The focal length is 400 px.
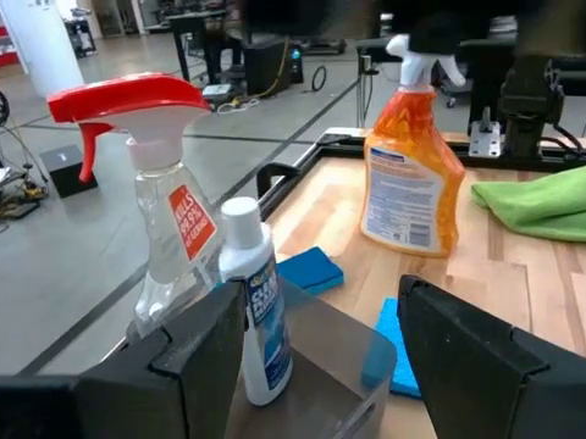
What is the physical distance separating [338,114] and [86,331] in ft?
9.959

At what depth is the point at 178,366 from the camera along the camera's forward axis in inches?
2.35

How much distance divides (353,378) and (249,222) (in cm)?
17.7

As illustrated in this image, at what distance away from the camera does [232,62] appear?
5.063 meters

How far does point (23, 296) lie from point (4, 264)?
0.434 metres

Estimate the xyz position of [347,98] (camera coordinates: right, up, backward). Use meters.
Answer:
(0.594, 1.334, -4.362)

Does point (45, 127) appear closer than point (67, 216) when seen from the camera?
No

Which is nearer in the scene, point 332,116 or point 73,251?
point 73,251

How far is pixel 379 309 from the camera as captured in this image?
1.423 feet

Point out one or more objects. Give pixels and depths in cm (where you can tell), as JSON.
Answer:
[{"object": "red trigger", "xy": [90, 144], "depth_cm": 24.7}, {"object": "small white bottle", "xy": [259, 304]}]

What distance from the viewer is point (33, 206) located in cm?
278.3

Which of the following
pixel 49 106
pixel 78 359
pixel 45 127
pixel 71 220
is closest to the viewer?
pixel 49 106

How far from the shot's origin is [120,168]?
3.243 meters

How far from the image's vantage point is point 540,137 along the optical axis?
0.662 m

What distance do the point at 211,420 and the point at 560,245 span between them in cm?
55.0

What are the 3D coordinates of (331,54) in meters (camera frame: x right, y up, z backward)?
(0.585, 2.529, -6.066)

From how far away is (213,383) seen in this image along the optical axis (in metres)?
0.075

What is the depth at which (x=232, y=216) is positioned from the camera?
255mm
